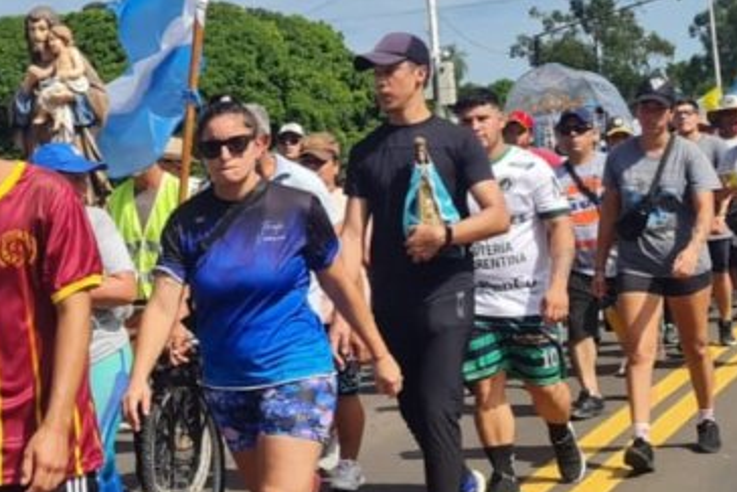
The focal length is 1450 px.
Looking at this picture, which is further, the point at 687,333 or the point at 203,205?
the point at 687,333

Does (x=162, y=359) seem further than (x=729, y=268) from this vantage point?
No

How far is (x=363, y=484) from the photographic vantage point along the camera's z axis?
7227 mm

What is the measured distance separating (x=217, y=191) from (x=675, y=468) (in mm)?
3252

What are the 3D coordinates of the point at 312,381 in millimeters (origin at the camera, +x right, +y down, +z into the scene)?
(-175, 427, 4584)

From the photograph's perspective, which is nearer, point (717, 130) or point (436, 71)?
point (717, 130)

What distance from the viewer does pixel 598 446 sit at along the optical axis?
7.66 meters

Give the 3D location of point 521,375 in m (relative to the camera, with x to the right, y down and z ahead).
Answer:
(0.68, 0.58, 6.46)

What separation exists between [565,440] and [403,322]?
168cm

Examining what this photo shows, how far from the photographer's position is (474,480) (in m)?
5.94

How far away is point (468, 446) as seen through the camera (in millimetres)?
7968

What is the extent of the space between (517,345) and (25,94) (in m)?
2.92

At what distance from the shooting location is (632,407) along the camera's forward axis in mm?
6993

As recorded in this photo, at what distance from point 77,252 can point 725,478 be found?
156 inches

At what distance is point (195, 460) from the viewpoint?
6.47 metres

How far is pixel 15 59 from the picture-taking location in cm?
5911

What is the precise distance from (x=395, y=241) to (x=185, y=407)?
1.63m

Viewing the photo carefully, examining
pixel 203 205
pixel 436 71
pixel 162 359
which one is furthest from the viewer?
pixel 436 71

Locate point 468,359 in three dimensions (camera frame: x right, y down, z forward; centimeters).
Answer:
(43, 49, 625)

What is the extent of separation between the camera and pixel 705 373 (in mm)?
7275

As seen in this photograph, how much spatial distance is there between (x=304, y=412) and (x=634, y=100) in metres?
3.41

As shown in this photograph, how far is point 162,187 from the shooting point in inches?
269

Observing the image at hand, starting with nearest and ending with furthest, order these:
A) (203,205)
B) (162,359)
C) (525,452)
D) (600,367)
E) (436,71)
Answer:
(203,205)
(162,359)
(525,452)
(600,367)
(436,71)
